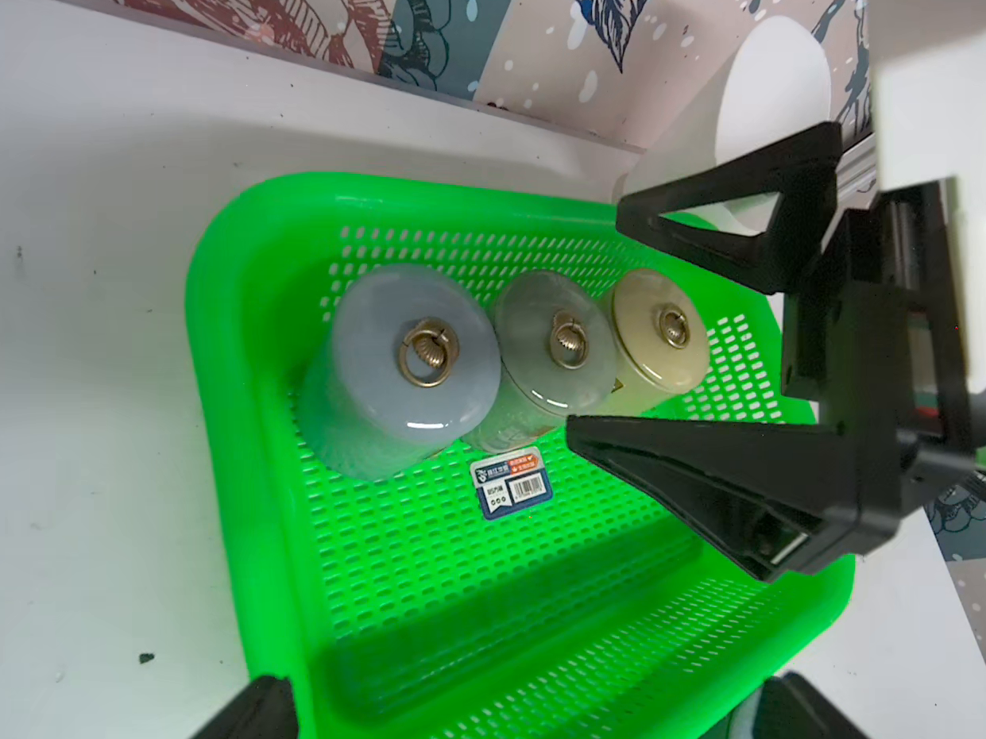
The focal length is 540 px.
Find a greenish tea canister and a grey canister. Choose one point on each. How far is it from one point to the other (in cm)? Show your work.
Greenish tea canister: at (555, 348), depth: about 26.7 cm
Grey canister: at (412, 355), depth: about 22.4 cm
Offset in the image plane: about 6.2 cm
Depth offset = 26.7 - 22.4 = 4.3 cm
Distance = sqrt(offset in the image plane^2 + depth offset^2) = sqrt(6.2^2 + 4.3^2) = 7.5 cm
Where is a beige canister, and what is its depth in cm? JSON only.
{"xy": [659, 329], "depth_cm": 31.7}
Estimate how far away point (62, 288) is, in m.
0.248
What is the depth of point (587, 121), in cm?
53.1
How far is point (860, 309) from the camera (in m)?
0.144
